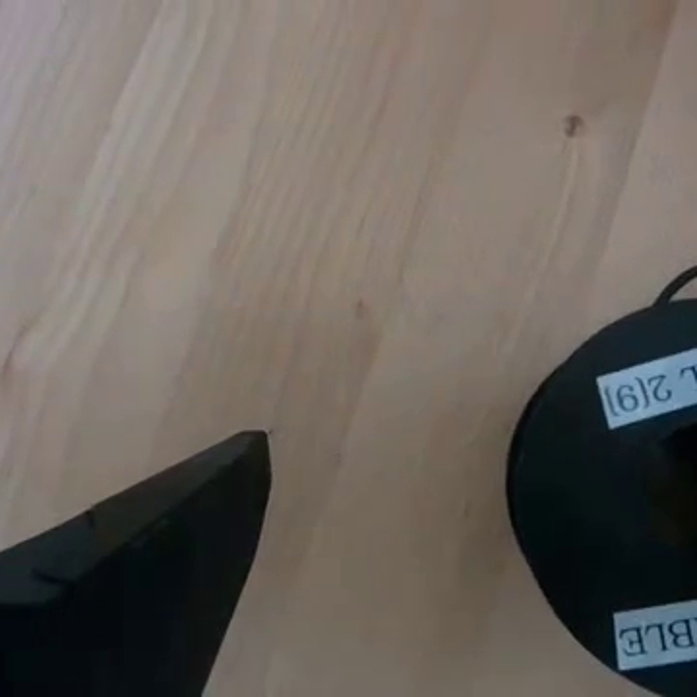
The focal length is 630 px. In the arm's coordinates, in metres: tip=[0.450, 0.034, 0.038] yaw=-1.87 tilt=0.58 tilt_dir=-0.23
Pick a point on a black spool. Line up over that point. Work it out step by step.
Black spool: pixel (589, 500)
Where the gripper would land: (490, 471)
Error right in the image ≈ 0.016 m
Error up in the image ≈ -0.007 m
Image right, in the arm's axes = (cos(yaw), sin(yaw)) = (cos(-1.87), sin(-1.87)) = (-0.295, -0.956)
Image up, in the arm's axes = (-sin(yaw), cos(yaw)) = (0.956, -0.295)
Move = error right · image right + error up · image up = 0.016 · (-0.295, -0.956) + (-0.007) · (0.956, -0.295) = (-0.011, -0.013) m
New position = tip + move = (0.450, 0.034) + (-0.011, -0.013) = (0.439, 0.021) m
Distance to move = √((-0.011)² + (-0.013)²) = 0.017 m
Already lined up (within 0.02 m)? 0.017 < 0.02, so yes
